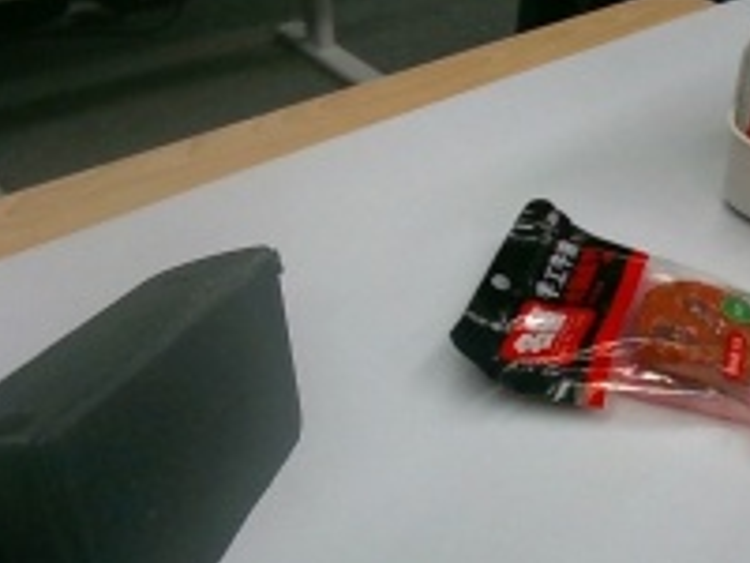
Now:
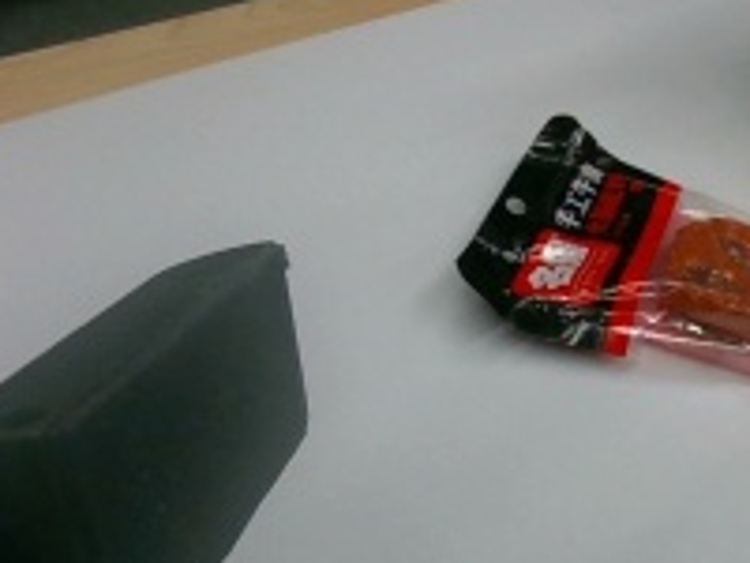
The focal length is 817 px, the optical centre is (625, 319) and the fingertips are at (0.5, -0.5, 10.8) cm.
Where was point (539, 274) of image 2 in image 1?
[523, 340]
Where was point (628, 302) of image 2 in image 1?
[602, 359]
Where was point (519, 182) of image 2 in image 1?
[502, 261]
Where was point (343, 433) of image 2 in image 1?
[347, 488]
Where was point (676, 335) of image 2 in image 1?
[648, 386]
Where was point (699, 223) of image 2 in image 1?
[664, 286]
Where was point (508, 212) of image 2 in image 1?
[493, 287]
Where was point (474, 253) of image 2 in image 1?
[465, 326]
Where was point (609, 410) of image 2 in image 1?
[589, 457]
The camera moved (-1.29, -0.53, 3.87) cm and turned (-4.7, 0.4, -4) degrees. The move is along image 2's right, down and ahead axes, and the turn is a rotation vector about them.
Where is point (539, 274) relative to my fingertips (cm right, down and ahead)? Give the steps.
In image 1: (523, 340)
Lens distortion: small
Corrected for the turn = (523, 340) rotated by (4.7, -0.4, 4) degrees = (518, 266)
Shift in x = 518 - 539 = -21 px
Pixels from centre = 518 - 625 = -107 px
Depth = (focal length · move right - pixels from centre · move ahead) / shift = (817 · (-1.29) - (-107) · 3.87) / (-21) = (-1053.93 - (-414.09)) / (-21) = -639.84 / (-21) = 30.5 cm
Right of the camera = (x - centre x) · depth / focal length = (539 - 625) · 30.5 / 817 = -3.2 cm
Down from the camera = (y - centre y) · depth / focal length = (274 - 319) · 30.5 / 817 = -1.7 cm
From the fingertips = (right, down, depth) - fingertips = (-3.2, -1.7, 30.5) - (0.5, -0.5, 10.8) = (-3.7, -1.2, 19.7) cm
Between the fingers? no
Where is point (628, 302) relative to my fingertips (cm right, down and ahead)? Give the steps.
In image 1: (602, 359)
Lens distortion: small
Corrected for the turn = (602, 359) rotated by (4.7, -0.4, 4) degrees = (596, 290)
Shift in x = 596 - 628 = -32 px
Pixels from centre = 596 - 625 = -29 px
Depth = (focal length · move right - pixels from centre · move ahead) / shift = (817 · (-1.29) - (-29) · 3.87) / (-32) = (-1053.93 - (-112.23)) / (-32) = -941.7 / (-32) = 29.4 cm
Right of the camera = (x - centre x) · depth / focal length = (628 - 625) · 29.4 / 817 = 0.1 cm
Down from the camera = (y - centre y) · depth / focal length = (302 - 319) · 29.4 / 817 = -0.6 cm
From the fingertips = (right, down, depth) - fingertips = (0.1, -0.6, 29.4) - (0.5, -0.5, 10.8) = (-0.4, -0.1, 18.6) cm
Between the fingers? no
